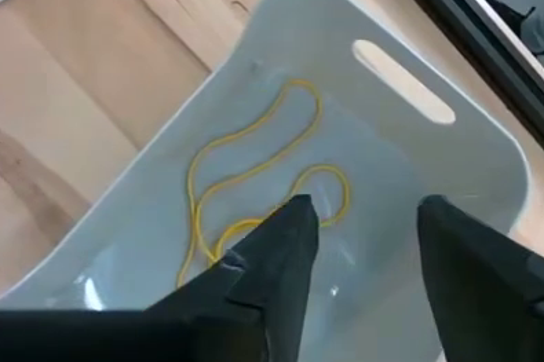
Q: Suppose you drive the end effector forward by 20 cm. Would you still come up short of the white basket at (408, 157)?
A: no
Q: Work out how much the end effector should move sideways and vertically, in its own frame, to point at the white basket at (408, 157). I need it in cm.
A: right: 3.1 cm / down: 4.0 cm
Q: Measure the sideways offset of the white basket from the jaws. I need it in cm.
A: right: 3.1 cm
